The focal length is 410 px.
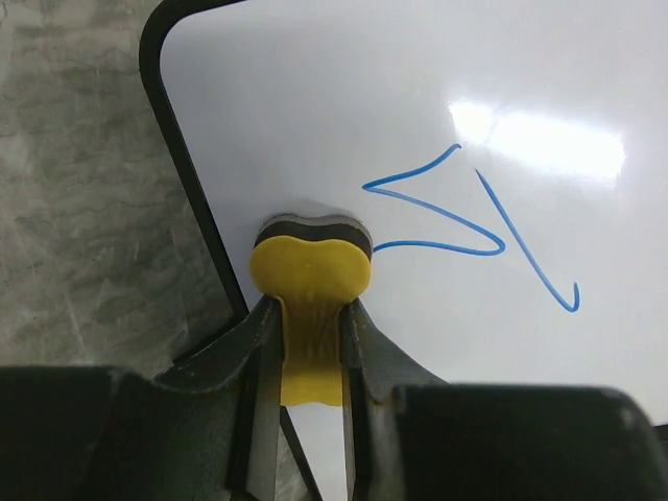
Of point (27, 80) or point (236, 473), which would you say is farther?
point (27, 80)

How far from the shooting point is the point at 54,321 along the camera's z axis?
0.13 metres

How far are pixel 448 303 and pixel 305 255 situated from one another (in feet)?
0.22

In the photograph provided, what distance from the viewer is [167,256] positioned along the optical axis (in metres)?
0.15

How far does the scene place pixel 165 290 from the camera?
0.16 m

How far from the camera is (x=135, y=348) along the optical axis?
15.4 cm

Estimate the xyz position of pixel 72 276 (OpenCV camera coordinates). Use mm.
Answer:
(-86, 8, 134)

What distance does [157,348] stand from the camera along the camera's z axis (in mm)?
160

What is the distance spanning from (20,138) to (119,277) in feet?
0.17

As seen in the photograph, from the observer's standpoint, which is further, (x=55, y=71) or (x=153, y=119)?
(x=153, y=119)

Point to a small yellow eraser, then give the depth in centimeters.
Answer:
(310,273), 12.2 centimeters

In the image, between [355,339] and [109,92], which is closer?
[355,339]

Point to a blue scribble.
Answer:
[470, 224]

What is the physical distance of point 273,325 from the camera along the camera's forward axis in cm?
11.2

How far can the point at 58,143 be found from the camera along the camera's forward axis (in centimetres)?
12.2

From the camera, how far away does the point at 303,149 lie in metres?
0.13

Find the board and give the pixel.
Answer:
(418,94)

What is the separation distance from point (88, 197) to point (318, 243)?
0.255 feet

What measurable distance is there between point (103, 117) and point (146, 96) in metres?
0.02

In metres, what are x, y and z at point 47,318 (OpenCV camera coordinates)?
(-0.093, 0.021, 0.132)
